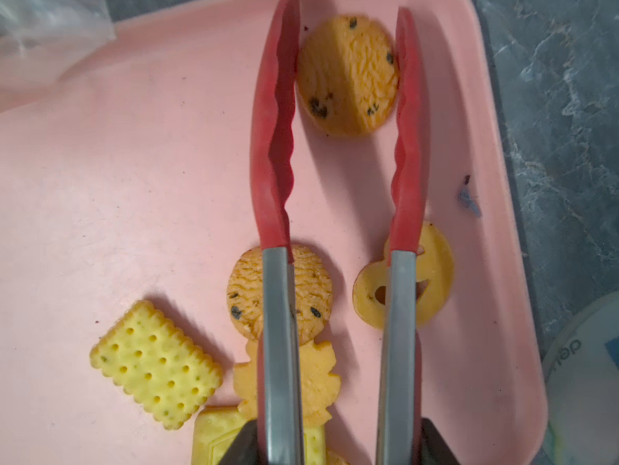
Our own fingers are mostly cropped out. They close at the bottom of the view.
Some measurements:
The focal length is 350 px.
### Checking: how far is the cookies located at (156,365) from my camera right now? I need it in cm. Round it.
15

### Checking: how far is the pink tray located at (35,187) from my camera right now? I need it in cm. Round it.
14

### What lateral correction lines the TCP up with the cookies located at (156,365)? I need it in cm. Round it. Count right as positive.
-8

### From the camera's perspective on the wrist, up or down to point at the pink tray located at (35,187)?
up

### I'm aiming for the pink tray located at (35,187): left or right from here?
left

